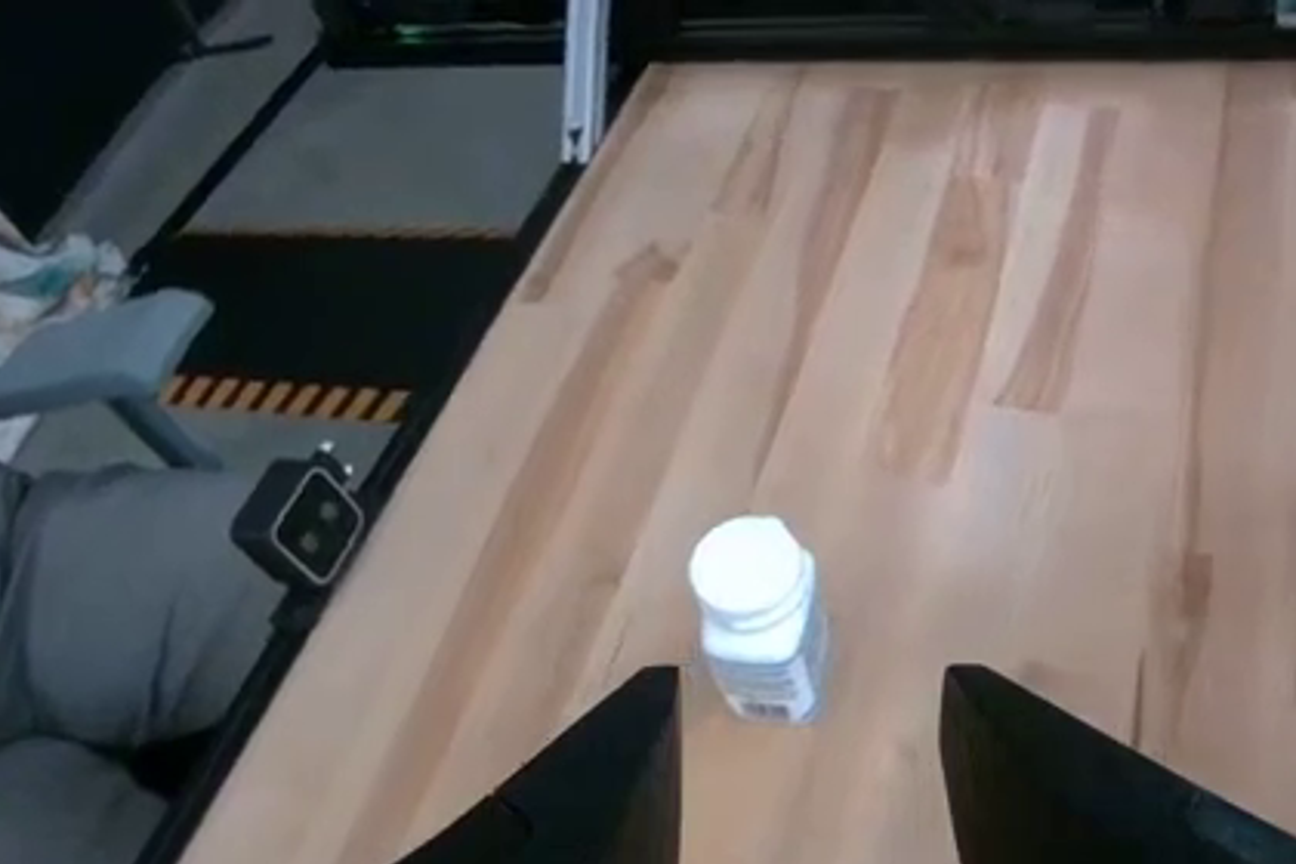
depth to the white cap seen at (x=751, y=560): 34.9 centimetres.
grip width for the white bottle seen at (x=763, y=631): 4.3 centimetres.
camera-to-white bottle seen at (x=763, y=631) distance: 35.0 centimetres.
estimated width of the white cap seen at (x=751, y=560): 4.0 centimetres.
